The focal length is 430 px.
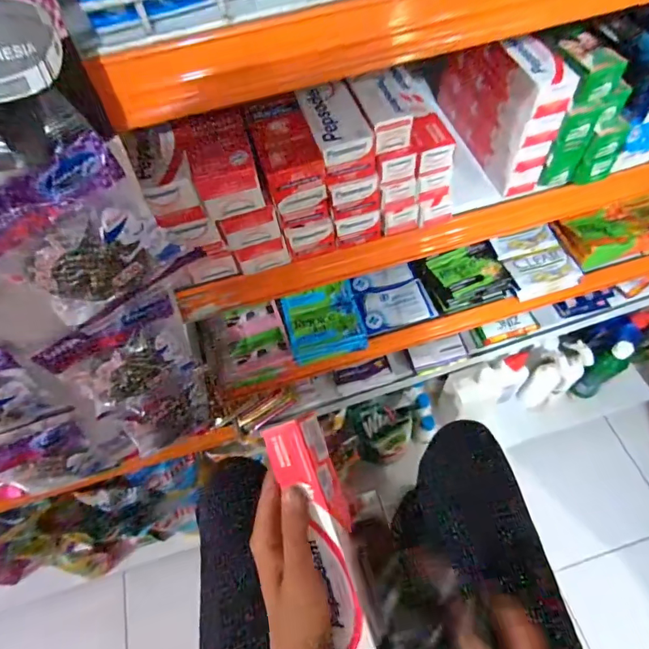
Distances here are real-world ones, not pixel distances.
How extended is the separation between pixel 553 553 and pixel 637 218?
2.562 feet

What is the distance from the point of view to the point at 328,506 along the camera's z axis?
12.19 inches

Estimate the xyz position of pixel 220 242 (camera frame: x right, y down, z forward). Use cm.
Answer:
(-8.7, -6.8, 35.7)

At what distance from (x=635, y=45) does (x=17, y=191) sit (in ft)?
1.544

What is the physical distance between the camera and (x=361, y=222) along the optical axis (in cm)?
37.6

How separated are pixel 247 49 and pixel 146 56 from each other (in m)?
0.067

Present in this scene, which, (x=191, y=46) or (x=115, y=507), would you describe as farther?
(x=115, y=507)

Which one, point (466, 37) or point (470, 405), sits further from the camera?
point (470, 405)

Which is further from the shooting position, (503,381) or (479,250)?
(503,381)

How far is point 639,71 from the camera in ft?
1.181

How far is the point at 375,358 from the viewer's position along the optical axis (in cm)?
68.7

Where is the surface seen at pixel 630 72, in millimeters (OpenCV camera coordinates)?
(261, -215, 367)

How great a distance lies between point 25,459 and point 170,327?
0.200 metres

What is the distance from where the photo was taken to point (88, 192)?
21.1 cm

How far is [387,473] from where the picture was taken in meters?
0.980

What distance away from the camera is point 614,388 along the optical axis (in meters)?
1.021

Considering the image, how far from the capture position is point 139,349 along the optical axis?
1.068ft

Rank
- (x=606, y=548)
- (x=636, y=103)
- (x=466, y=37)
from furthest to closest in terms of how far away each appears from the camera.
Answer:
1. (x=606, y=548)
2. (x=636, y=103)
3. (x=466, y=37)

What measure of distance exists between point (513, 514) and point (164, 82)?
578mm

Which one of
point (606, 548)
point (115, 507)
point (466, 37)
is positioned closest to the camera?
point (466, 37)

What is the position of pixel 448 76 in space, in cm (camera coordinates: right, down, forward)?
(12.8, -25.5, 44.2)

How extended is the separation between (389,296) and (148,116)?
1.285 ft

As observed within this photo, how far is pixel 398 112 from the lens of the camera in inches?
12.69
